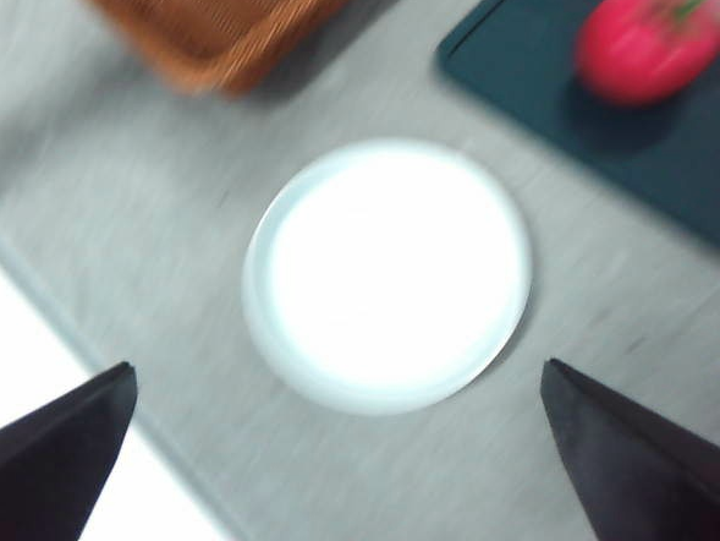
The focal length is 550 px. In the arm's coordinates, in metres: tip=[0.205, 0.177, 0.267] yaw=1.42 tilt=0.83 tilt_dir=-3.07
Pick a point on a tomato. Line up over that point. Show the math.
Tomato: at (650, 38)
Going straight down, the gripper lands at: (429, 455)
Error right in the image: about 0.151 m
Error up in the image: about 0.228 m
Image right, in the arm's axes = (cos(yaw), sin(yaw)) = (cos(1.42), sin(1.42)) = (0.150, 0.989)
Image up, in the arm's axes = (-sin(yaw), cos(yaw)) = (-0.989, 0.150)
Move = error right * image right + error up * image up = 0.151 * (0.150, 0.989) + 0.228 * (-0.989, 0.150) = (-0.203, 0.184) m
New position = tip + move = (0.205, 0.177) + (-0.203, 0.184) = (0.002, 0.361) m
Distance to move = sqrt((-0.203)^2 + 0.184^2) = 0.274 m
Lined up already (within 0.02 m)? 0.274 >= 0.02, so no
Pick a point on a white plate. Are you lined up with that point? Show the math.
White plate: at (386, 274)
Going straight down, the gripper lands at: (429, 455)
Error right in the image: about -0.020 m
Error up in the image: about 0.114 m
Image right, in the arm's axes = (cos(yaw), sin(yaw)) = (cos(1.42), sin(1.42)) = (0.150, 0.989)
Image up, in the arm's axes = (-sin(yaw), cos(yaw)) = (-0.989, 0.150)
Move = error right * image right + error up * image up = -0.020 * (0.150, 0.989) + 0.114 * (-0.989, 0.150) = (-0.116, -0.003) m
New position = tip + move = (0.205, 0.177) + (-0.116, -0.003) = (0.089, 0.174) m
Distance to move = sqrt((-0.116)^2 + (-0.003)^2) = 0.116 m
Lined up (within 0.02 m)? 0.116 >= 0.02, so no
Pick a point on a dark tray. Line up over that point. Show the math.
Dark tray: at (509, 52)
Going straight down, the gripper lands at: (429, 455)
Error right in the image: about 0.079 m
Error up in the image: about 0.282 m
Image right, in the arm's axes = (cos(yaw), sin(yaw)) = (cos(1.42), sin(1.42)) = (0.150, 0.989)
Image up, in the arm's axes = (-sin(yaw), cos(yaw)) = (-0.989, 0.150)
Move = error right * image right + error up * image up = 0.079 * (0.150, 0.989) + 0.282 * (-0.989, 0.150) = (-0.267, 0.120) m
New position = tip + move = (0.205, 0.177) + (-0.267, 0.120) = (-0.062, 0.297) m
Distance to move = sqrt((-0.267)^2 + 0.120^2) = 0.293 m
Lined up already (within 0.02 m)? 0.293 >= 0.02, so no
